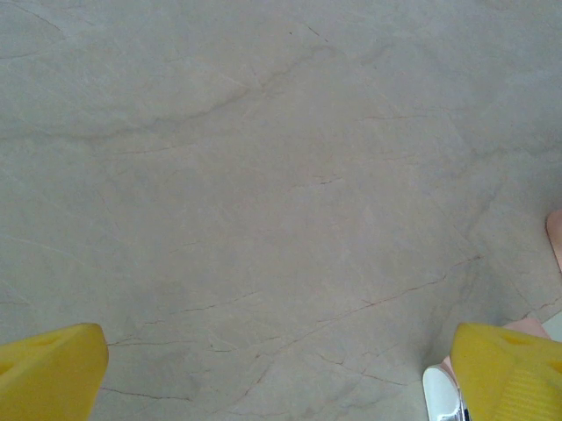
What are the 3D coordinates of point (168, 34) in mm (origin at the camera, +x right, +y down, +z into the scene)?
(-67, -110, 211)

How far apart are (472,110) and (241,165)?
20.5cm

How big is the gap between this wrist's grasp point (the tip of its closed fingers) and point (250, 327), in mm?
96

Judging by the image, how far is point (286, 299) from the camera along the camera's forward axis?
0.194m

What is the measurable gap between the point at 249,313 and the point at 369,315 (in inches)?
2.91

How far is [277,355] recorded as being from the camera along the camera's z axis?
0.185 metres

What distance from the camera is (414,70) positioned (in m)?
0.271

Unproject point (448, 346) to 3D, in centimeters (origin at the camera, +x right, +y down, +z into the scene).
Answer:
(11.0, 8.6, 21.9)

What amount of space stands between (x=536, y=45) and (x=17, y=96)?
42.8cm

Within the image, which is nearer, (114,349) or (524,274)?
(114,349)

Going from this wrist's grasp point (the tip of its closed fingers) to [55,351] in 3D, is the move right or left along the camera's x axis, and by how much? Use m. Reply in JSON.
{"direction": "left", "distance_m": 0.048}

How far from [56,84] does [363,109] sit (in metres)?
0.191

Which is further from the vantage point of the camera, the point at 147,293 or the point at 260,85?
the point at 260,85

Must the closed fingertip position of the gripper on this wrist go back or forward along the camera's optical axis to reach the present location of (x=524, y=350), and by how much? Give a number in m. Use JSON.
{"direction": "back", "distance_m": 0.021}

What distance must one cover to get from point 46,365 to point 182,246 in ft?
0.373

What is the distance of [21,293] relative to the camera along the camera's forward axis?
15.6 centimetres

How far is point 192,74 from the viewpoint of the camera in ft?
0.689

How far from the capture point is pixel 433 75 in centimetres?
27.6

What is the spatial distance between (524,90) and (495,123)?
2.31 inches

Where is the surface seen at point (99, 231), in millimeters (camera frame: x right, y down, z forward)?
(-89, 10, 173)

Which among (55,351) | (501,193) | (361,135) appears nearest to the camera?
(55,351)

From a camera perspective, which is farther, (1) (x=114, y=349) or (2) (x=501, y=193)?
(2) (x=501, y=193)

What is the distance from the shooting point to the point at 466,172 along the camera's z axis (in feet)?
0.857

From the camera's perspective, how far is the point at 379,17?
0.273 m

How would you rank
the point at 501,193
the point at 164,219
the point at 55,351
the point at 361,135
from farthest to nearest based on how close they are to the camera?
the point at 501,193 → the point at 361,135 → the point at 164,219 → the point at 55,351

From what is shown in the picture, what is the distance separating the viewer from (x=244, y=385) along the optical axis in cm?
17.6

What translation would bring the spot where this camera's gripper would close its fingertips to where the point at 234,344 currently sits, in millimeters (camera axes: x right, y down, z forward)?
(-23, 34, 87)
